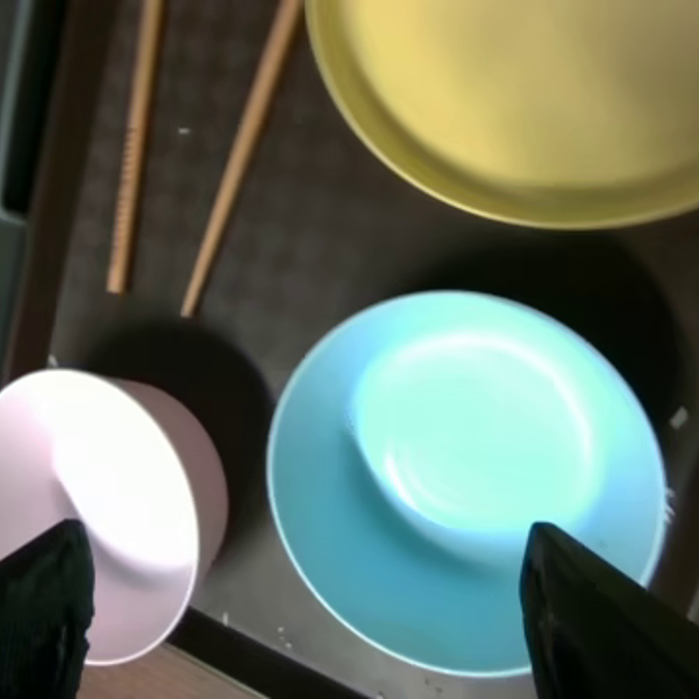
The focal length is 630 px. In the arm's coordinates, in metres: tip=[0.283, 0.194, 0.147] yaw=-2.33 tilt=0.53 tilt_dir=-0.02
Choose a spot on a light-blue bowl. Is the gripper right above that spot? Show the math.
Light-blue bowl: at (463, 430)
Where the gripper would land: (451, 424)
Error right in the picture ≈ 0.005 m
Error up in the picture ≈ -0.002 m
Picture right, in the arm's axes = (cos(yaw), sin(yaw)) = (cos(-2.33), sin(-2.33)) = (-0.688, -0.725)
Picture up, in the arm's axes = (-sin(yaw), cos(yaw)) = (0.725, -0.688)
Move = error right × picture right + error up × picture up = 0.005 × (-0.688, -0.725) + (-0.002) × (0.725, -0.688) = (-0.005, -0.002) m
Target = tip + move = (0.283, 0.194) + (-0.005, -0.002) = (0.278, 0.192) m
Length of the move = √((-0.005)² + (-0.002)²) = 0.005 m
Lined up (within 0.02 m)? 0.005 < 0.02, so yes
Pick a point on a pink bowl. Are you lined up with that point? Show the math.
Pink bowl: at (74, 426)
Where the gripper would land: (451, 424)
Error right in the picture ≈ -0.176 m
Error up in the picture ≈ -0.013 m
Picture right, in the arm's axes = (cos(yaw), sin(yaw)) = (cos(-2.33), sin(-2.33)) = (-0.688, -0.725)
Picture up, in the arm's axes = (-sin(yaw), cos(yaw)) = (0.725, -0.688)
Move = error right × picture right + error up × picture up = -0.176 × (-0.688, -0.725) + (-0.013) × (0.725, -0.688) = (0.112, 0.137) m
Target = tip + move = (0.283, 0.194) + (0.112, 0.137) = (0.395, 0.331) m
Length of the move = √(0.112² + 0.137²) = 0.177 m
Lined up (within 0.02 m)? 0.177 ≥ 0.02, so no
